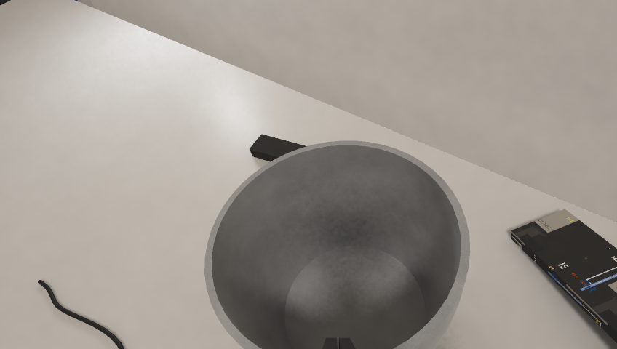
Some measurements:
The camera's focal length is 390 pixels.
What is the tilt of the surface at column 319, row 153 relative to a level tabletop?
89 degrees.
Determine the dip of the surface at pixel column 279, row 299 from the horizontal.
73 degrees.
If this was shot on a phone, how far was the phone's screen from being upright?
47 degrees.
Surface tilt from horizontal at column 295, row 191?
84 degrees.
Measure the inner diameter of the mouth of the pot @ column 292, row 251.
0.158 m.
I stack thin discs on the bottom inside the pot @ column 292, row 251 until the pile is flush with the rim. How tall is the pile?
0.120 m.
